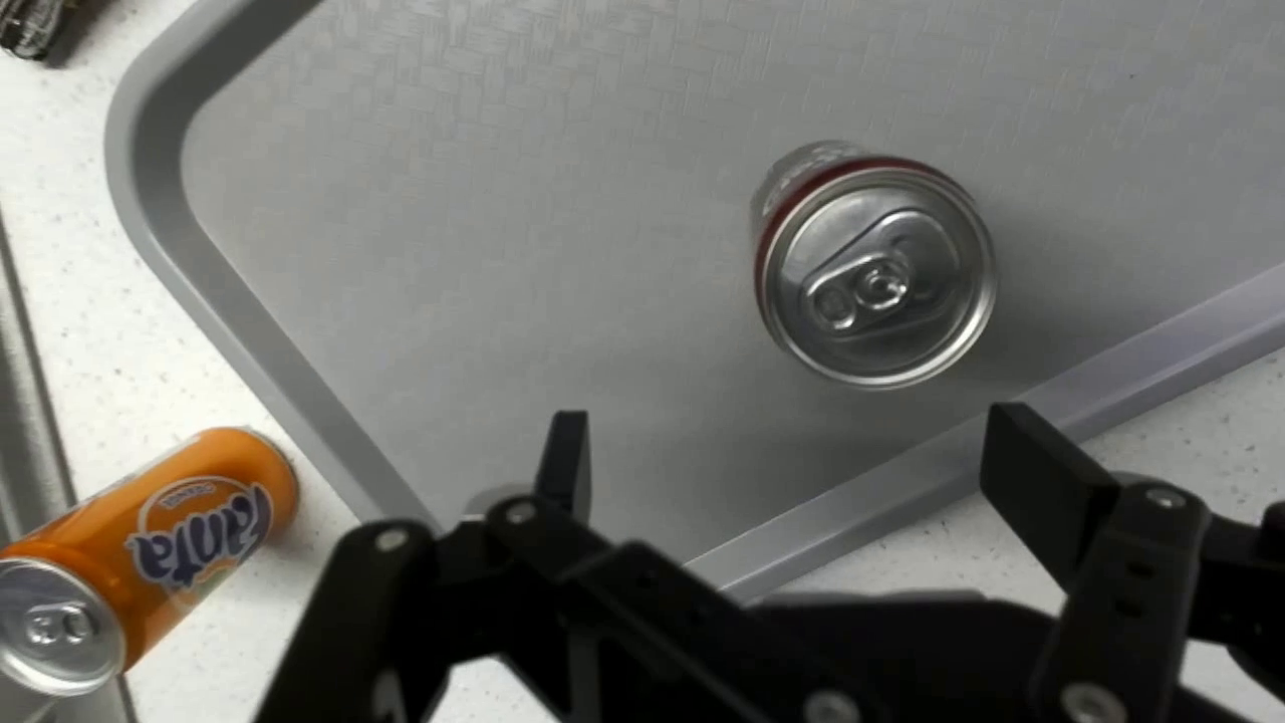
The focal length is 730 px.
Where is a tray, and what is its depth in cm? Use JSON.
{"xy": [435, 182], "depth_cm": 28.3}
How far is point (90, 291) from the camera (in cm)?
31.8
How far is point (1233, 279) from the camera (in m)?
0.261
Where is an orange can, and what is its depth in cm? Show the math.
Location: (113, 570)
Edges: (101, 493), (177, 623)
Size in the image = √((177 - 101)² + (623 - 493)²) = 151 px
Actual size ≈ 5.5 cm
Distance from the camera = focal length · actual size / size in the image = 730 · 5.5 / 151 = 26.6 cm
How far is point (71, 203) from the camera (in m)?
0.306
